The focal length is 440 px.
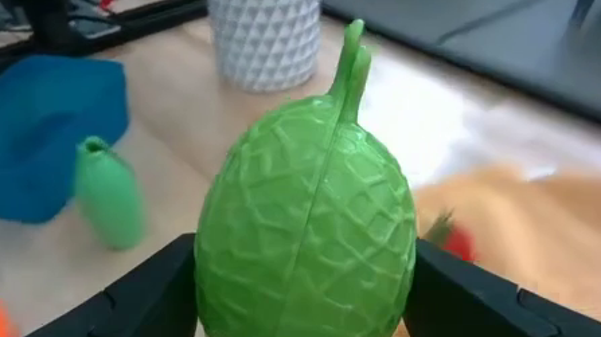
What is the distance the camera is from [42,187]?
344mm

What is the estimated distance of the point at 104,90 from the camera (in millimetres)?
409

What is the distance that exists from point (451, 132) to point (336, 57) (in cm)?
20.0

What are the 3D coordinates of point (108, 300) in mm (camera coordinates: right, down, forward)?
(-31, 21, 67)

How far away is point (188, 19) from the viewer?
2.264 feet

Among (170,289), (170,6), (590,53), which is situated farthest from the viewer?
(590,53)

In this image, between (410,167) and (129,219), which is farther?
(410,167)

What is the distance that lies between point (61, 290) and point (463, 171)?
35.8 centimetres

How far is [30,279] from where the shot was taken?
1.043 ft

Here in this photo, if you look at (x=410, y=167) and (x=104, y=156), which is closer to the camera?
(x=104, y=156)

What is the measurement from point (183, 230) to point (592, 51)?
2.67 metres

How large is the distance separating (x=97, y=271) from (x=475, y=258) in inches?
11.31

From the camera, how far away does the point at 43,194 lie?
348 millimetres

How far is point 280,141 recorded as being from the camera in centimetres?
8.7

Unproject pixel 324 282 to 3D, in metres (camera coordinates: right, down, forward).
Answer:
(0.004, 0.021, 0.080)

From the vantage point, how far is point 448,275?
3.31 inches

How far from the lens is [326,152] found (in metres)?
0.08
